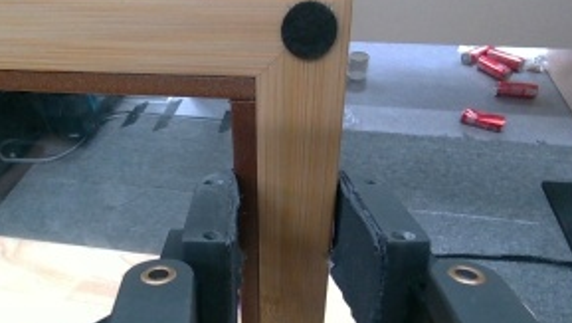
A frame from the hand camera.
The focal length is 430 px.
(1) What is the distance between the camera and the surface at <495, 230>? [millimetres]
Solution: It's about 1253 millimetres away.
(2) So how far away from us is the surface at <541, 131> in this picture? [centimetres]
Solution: I'd say 159.5 centimetres.
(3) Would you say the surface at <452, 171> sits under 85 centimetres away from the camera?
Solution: nope
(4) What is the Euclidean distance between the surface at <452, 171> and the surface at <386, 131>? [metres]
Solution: I'd say 0.277 metres.
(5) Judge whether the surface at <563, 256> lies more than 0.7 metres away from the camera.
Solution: yep
